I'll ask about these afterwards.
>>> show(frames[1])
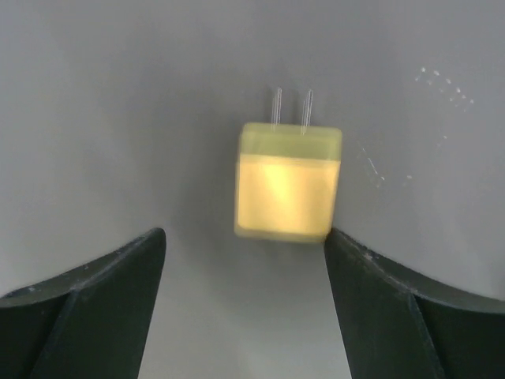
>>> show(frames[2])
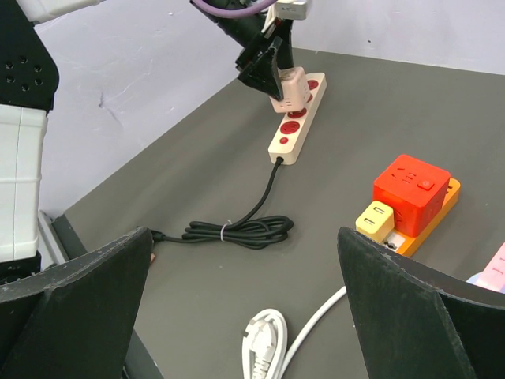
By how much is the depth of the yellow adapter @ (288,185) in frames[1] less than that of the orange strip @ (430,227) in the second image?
9.4 inches
